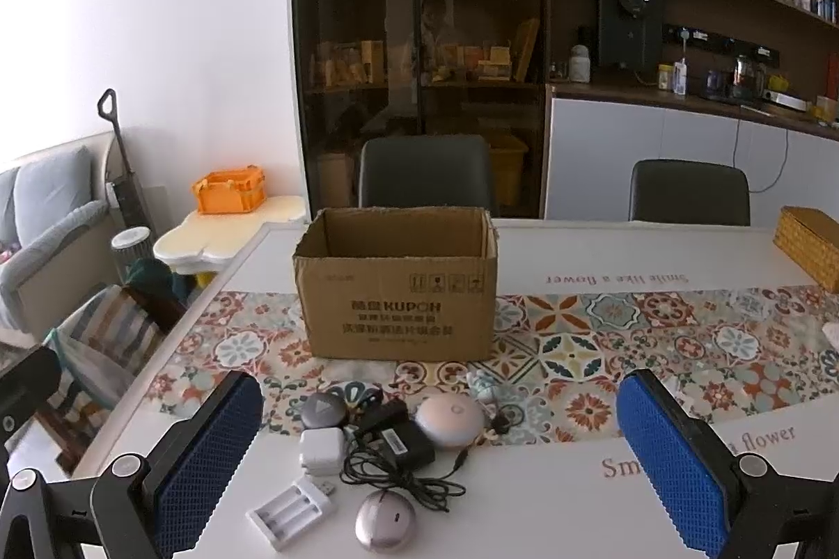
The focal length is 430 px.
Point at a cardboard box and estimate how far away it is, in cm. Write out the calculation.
Position in the image: (395, 288)
Edges: (295, 285), (496, 285)
Apparent size = 496 - 295 = 201 px
True size: about 22.9 cm
Distance = focal length * true size / apparent size = 430 * 22.9 / 201 = 49.0 cm
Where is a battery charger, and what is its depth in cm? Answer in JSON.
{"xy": [291, 518], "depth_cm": 32.4}
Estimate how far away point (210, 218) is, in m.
1.641
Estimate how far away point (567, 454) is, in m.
0.395
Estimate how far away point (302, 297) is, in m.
0.484
